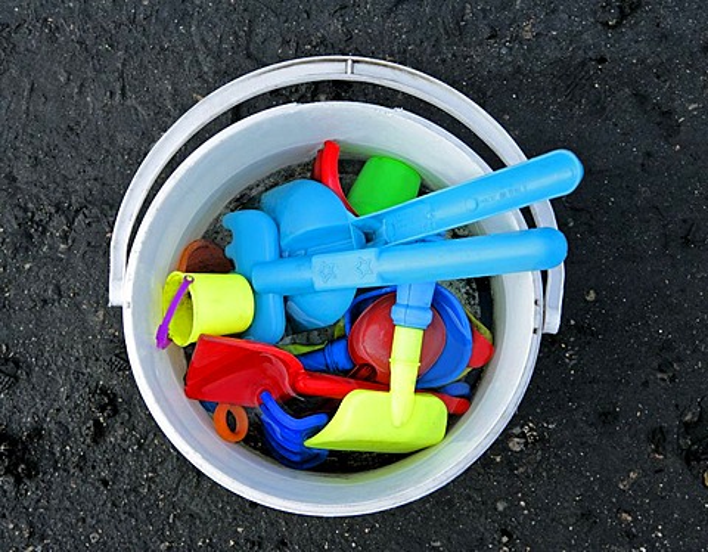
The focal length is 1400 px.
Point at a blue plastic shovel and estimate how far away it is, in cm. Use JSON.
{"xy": [401, 222], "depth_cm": 98.3}
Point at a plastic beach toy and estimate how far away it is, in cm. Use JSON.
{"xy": [370, 267], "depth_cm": 95.4}
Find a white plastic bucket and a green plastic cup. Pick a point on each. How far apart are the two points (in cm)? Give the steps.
White plastic bucket: at (264, 158), depth ≈ 105.5 cm
Green plastic cup: at (208, 306), depth ≈ 99.5 cm
Offset across the image ≈ 11.6 cm
Depth offset = 105.5 - 99.5 = 6.0 cm
Total distance = sqrt(offset across the image^2 + depth offset^2) = sqrt(11.6^2 + 6.0^2) = 13.1 cm
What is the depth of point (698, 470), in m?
1.134
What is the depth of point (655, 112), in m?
1.147
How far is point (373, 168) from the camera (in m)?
1.063
